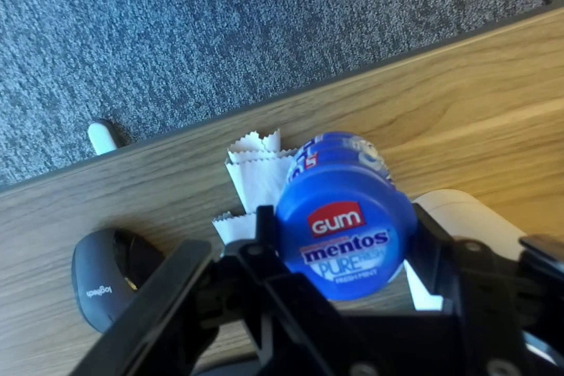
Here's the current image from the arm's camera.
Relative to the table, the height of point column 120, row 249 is 1.6 centimetres.
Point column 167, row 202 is 0.0 centimetres above the table.
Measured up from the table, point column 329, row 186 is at 10.6 centimetres.
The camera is 23.5 centimetres above the table.
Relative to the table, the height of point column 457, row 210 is 2.8 centimetres.
